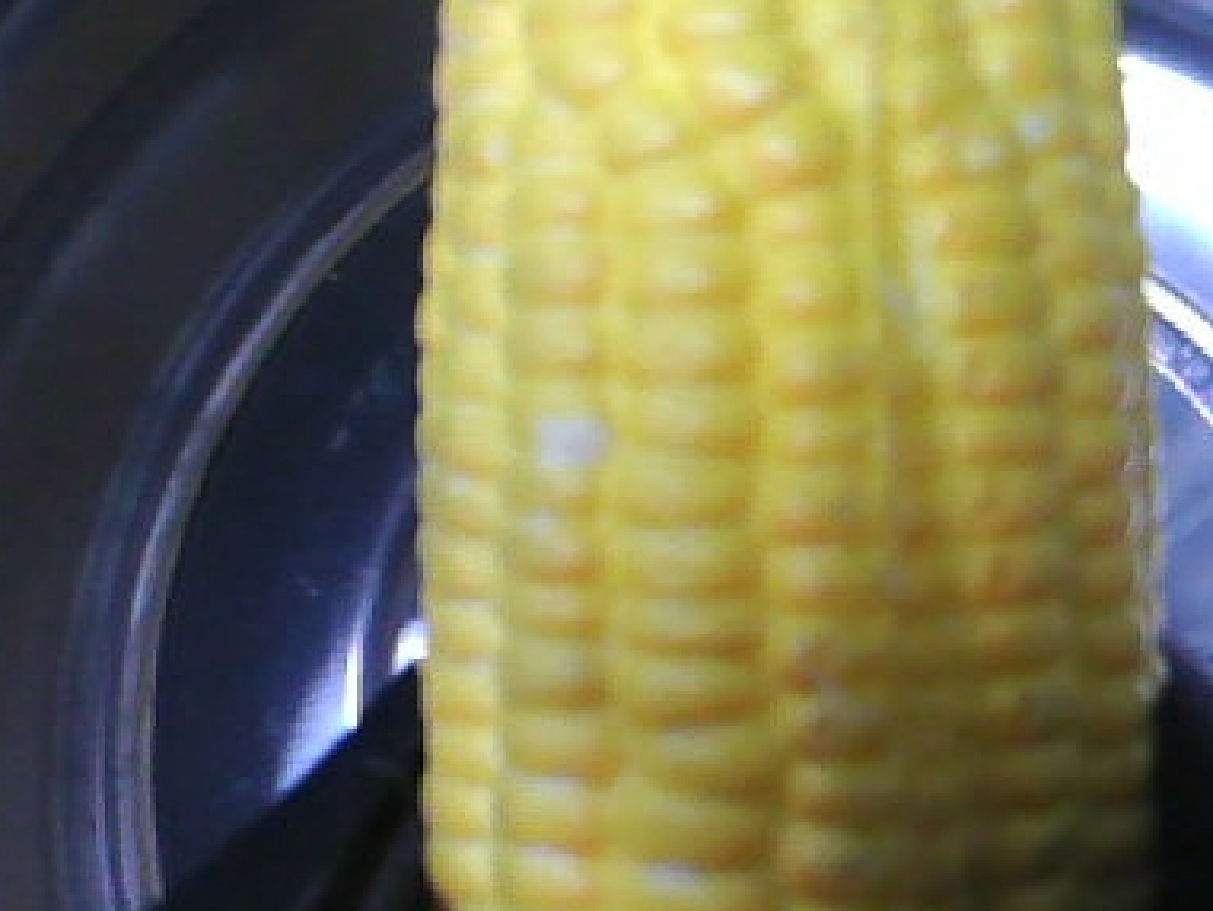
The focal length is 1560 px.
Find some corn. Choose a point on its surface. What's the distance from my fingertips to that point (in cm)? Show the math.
Where the fingertips would meet: pixel (800, 762), depth: about 11.7 cm
Corn: pixel (787, 434), depth: about 7.9 cm
Ahead = object depth - fingertip depth = 7.9 - 11.7 = -3.8 cm
Right of the fingertips: about -0.2 cm
Down from the fingertips: about -2.7 cm
Total distance = sqrt(ahead^2 + right^2 + down^2) = sqrt((-3.8)^2 + (-0.2)^2 + (-2.7)^2) = 4.7 cm
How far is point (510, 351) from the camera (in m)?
0.082
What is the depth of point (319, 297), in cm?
20.0
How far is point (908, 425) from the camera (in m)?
0.081
